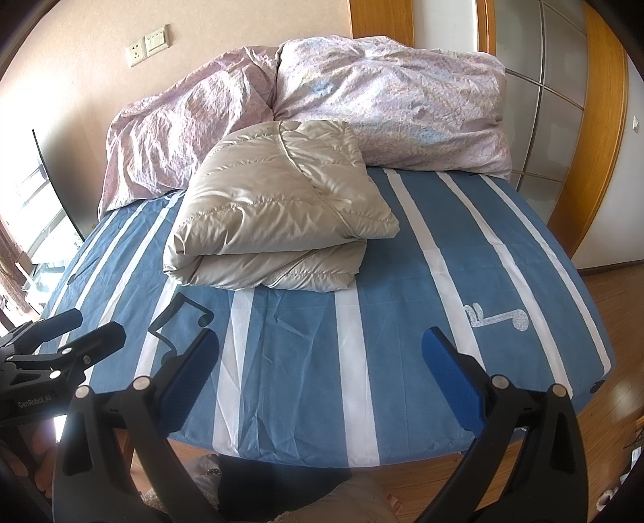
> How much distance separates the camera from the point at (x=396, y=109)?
0.432 meters.
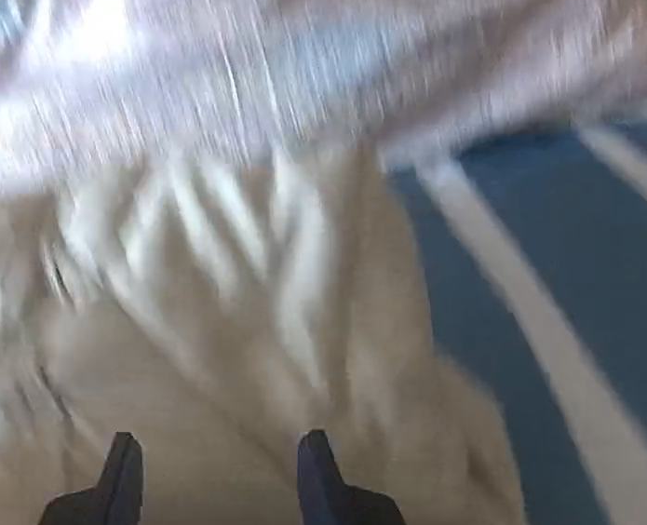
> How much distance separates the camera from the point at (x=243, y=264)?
0.157 meters.
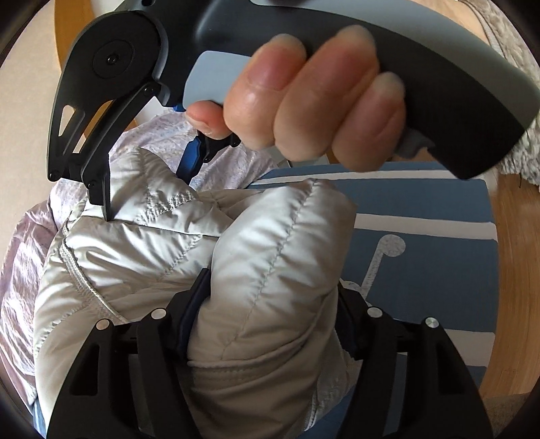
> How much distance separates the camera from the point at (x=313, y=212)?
0.079 meters.
